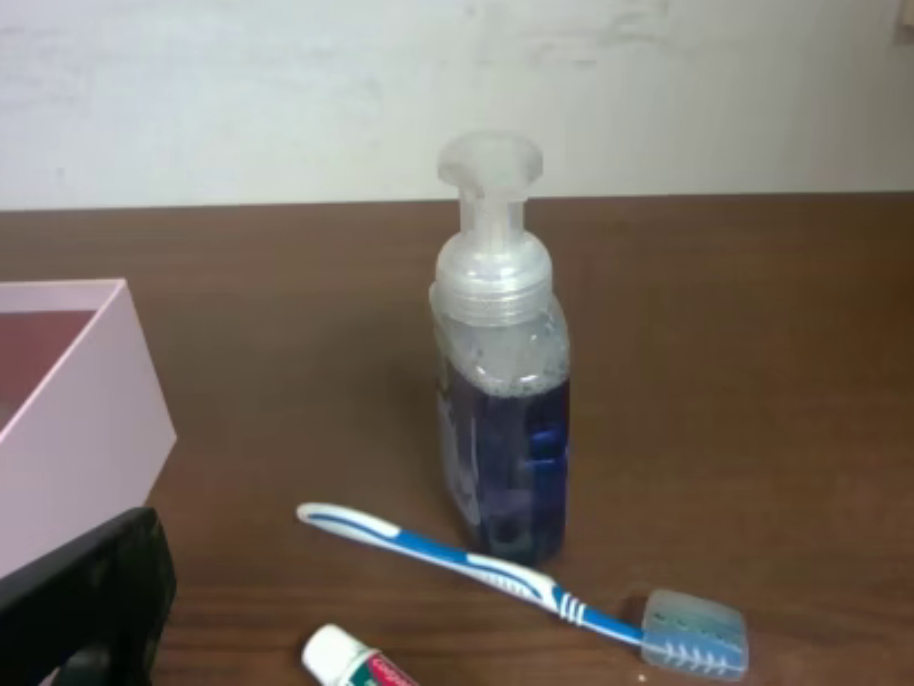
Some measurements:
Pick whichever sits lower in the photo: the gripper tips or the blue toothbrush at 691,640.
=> the blue toothbrush at 691,640
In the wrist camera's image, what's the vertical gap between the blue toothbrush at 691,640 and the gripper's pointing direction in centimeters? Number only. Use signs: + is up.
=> -14.6
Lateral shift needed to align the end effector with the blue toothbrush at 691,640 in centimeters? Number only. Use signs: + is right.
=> 5.9
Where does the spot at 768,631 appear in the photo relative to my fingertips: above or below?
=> below
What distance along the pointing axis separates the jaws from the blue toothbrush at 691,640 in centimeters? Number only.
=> 10.5
